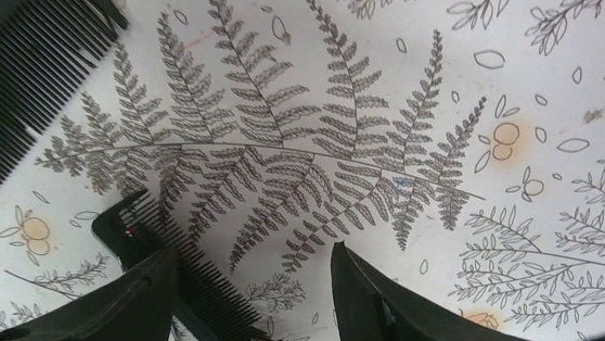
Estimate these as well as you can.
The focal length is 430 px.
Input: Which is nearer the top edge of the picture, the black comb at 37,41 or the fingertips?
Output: The black comb at 37,41 is nearer the top of the picture than the fingertips.
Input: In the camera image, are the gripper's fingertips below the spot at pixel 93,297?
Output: No.
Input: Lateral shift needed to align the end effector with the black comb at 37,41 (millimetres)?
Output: My estimate is 71 millimetres to the left.
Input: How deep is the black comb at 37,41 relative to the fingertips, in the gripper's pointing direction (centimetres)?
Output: That'd be 4.7 centimetres.
